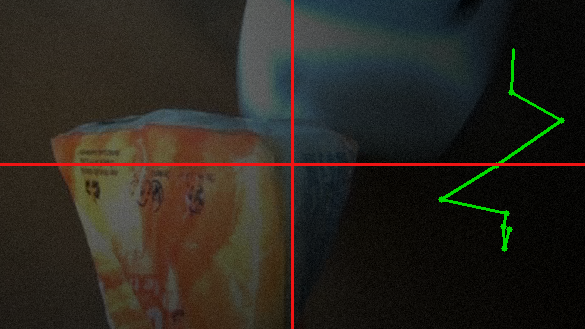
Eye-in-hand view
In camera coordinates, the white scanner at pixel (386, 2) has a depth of 0.194m.
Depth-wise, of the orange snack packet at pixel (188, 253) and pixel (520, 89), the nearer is the orange snack packet at pixel (188, 253).
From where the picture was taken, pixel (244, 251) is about 0.074m away.
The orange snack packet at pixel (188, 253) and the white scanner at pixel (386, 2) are 0.143m apart.
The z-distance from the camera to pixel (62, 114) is 0.253m.
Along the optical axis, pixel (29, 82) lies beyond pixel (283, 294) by 0.183m.
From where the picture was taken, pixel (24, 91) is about 0.257m away.
